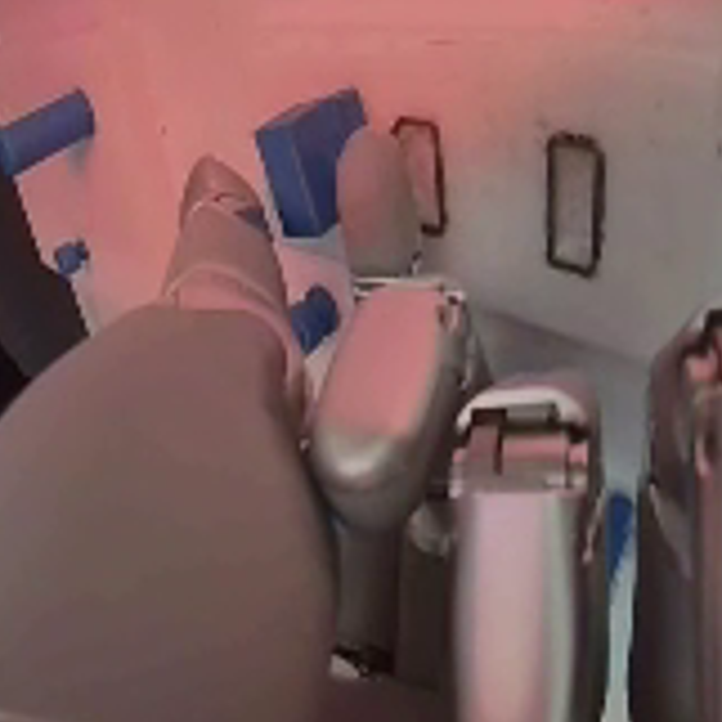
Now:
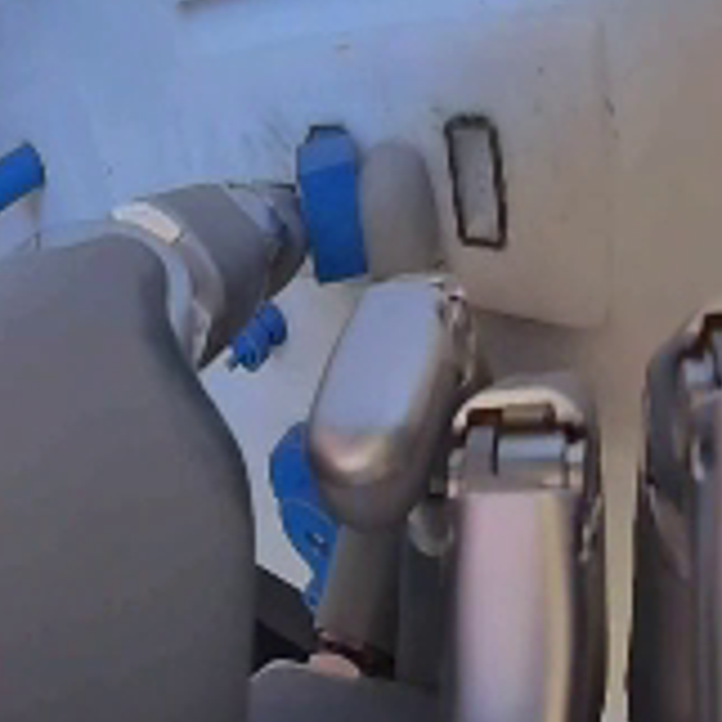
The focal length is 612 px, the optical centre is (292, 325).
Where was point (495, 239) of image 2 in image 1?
[584, 266]
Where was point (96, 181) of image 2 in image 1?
[149, 140]
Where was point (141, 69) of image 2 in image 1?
[211, 31]
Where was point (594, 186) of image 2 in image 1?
[695, 229]
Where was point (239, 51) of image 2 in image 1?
[326, 27]
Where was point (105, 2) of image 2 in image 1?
out of view
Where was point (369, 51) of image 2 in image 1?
[475, 50]
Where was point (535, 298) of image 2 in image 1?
[617, 333]
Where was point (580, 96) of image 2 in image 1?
[694, 135]
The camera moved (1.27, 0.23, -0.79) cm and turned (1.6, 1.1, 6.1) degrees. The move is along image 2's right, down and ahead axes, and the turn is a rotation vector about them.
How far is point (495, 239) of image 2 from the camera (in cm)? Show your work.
In image 1: (584, 266)
Lens distortion: too large to triangulate
Estimated depth: about 12.5 cm
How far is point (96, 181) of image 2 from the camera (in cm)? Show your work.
In image 1: (149, 140)
Lens distortion: too large to triangulate
Estimated depth: about 22.0 cm
